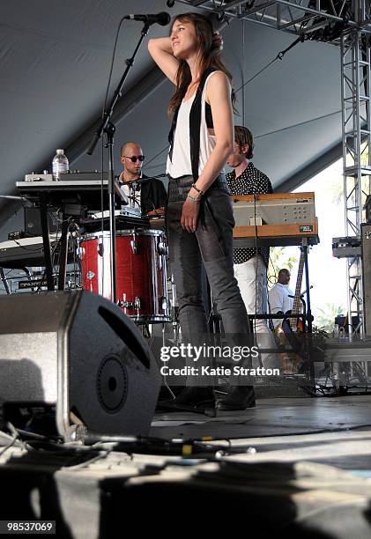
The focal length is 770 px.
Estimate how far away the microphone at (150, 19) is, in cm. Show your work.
Opposite edges: (125, 18), (170, 18)
Actual span across the view ~ 19.1 cm
Span in pixels = 170 - 125 = 45 px
Distance = focal length * actual span / span in pixels = 770 * 19.1 / 45 = 326.8 cm
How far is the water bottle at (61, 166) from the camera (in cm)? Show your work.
Opposite edges: (58, 149), (58, 180)
Actual span across the view ~ 16.9 cm
Span in pixels = 180 - 149 = 31 px
Distance = focal length * actual span / span in pixels = 770 * 16.9 / 31 = 419.8 cm
